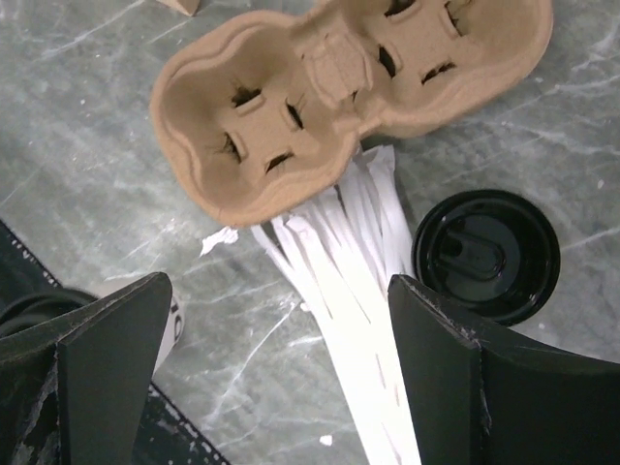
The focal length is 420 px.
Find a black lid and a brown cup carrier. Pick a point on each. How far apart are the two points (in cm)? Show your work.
Black lid: at (485, 242), depth ~ 28.3 cm
Brown cup carrier: at (286, 86), depth ~ 26.4 cm
Gap in the image plane ~ 16.7 cm
Depth gap = 28.3 - 26.4 = 1.9 cm
Distance = sqrt(gap in the image plane**2 + depth gap**2) = sqrt(16.7**2 + 1.9**2) = 16.8 cm
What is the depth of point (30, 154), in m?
0.333
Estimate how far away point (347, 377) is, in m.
0.315
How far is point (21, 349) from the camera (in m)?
0.081
